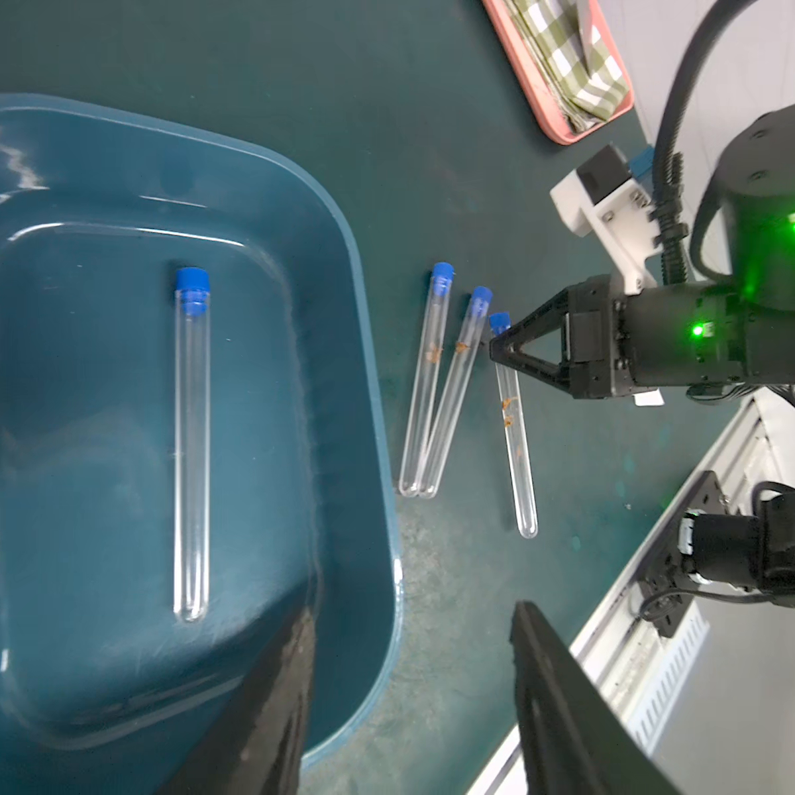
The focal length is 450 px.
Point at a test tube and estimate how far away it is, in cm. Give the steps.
Pixel: (443, 274)
Edges: (408, 495), (444, 262)
Size in the image = √((444 − 408)² + (495 − 262)²) = 236 px
True size ≈ 15.8 cm
Distance from the camera = focal length × true size / size in the image = 450 × 15.8 / 236 = 30.1 cm
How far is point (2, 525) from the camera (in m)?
0.177
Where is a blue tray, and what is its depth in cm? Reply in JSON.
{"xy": [42, 205], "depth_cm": 19.6}
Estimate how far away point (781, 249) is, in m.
0.177
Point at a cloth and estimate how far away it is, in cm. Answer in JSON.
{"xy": [589, 92], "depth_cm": 49.8}
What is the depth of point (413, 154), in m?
0.345
